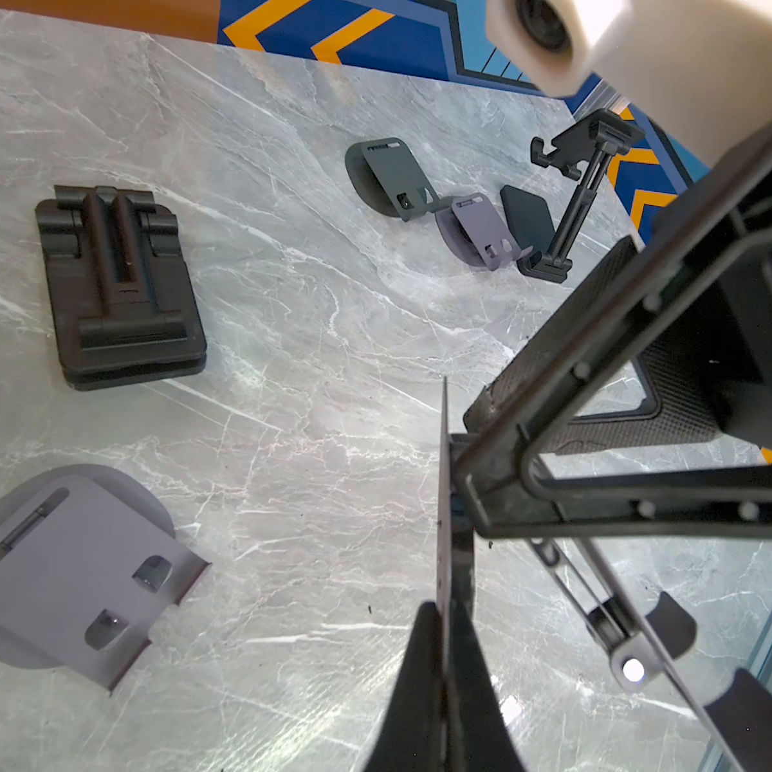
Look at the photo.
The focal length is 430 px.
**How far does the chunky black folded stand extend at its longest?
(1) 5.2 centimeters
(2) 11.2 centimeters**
2

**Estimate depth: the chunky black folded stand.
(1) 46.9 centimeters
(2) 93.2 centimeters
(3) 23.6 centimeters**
3

